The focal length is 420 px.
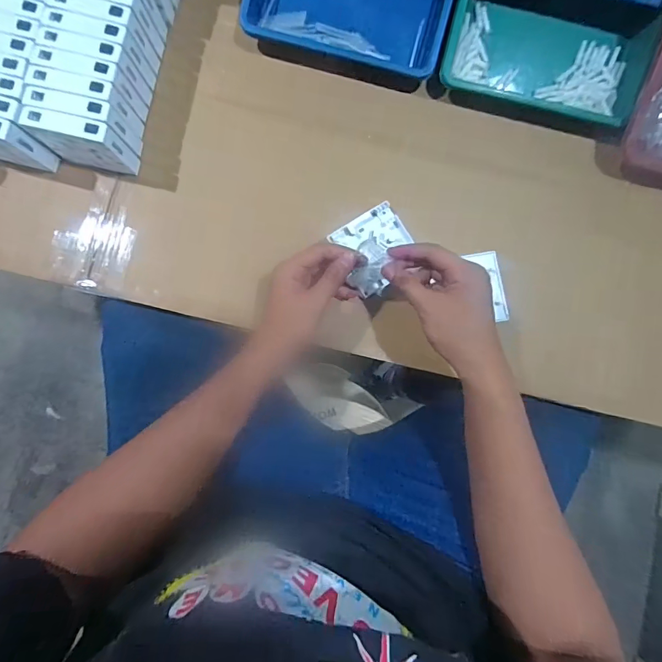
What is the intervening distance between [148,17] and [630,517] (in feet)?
5.321

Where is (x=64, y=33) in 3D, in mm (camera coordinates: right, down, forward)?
(-275, -309, 416)

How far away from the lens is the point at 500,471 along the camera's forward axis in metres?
0.375

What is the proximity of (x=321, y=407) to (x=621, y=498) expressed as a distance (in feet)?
3.808

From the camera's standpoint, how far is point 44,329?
4.139 feet

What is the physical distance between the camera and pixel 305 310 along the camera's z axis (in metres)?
0.427

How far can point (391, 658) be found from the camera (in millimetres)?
249

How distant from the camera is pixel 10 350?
124.9 centimetres

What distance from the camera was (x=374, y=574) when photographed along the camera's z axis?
37.1 cm

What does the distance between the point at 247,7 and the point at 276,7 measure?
0.035 m

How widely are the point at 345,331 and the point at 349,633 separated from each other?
1.002ft

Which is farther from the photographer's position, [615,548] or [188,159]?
[615,548]

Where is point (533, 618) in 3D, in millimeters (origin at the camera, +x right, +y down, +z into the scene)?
(165, 231, 353)

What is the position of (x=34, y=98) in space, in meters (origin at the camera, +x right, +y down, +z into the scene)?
(-0.302, -0.238, 0.414)

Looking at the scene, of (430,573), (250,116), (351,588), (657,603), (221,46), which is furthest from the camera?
(657,603)

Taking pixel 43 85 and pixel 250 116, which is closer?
pixel 43 85

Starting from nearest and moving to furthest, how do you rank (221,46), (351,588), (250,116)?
(351,588), (221,46), (250,116)

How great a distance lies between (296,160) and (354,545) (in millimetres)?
519

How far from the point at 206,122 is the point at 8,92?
7.89 inches

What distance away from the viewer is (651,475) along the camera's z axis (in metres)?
1.217

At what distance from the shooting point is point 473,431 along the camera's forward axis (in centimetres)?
40.6

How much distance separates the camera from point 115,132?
434 mm

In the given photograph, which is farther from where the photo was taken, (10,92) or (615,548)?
(615,548)
